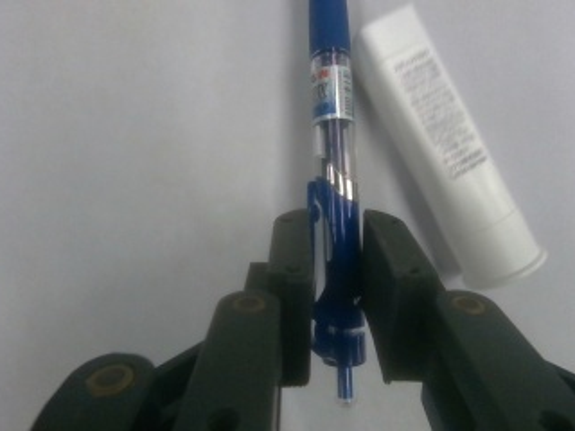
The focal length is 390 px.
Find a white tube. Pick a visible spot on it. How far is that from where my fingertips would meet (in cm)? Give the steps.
Where the fingertips would meet: pixel (330, 238), depth ~ 11.2 cm
White tube: pixel (448, 153), depth ~ 11.5 cm
Forward = object depth - fingertip depth = 11.5 - 11.2 = 0.3 cm
Right of the fingertips ~ 3.5 cm
Down from the fingertips ~ -2.5 cm
Total distance = sqrt(forward**2 + right**2 + down**2) = sqrt(0.3**2 + 3.5**2 + (-2.5)**2) = 4.3 cm
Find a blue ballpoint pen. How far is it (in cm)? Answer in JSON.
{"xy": [333, 162], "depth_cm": 9.1}
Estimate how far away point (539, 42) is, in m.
0.143
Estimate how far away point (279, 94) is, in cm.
13.1
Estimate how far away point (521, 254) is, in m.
0.116
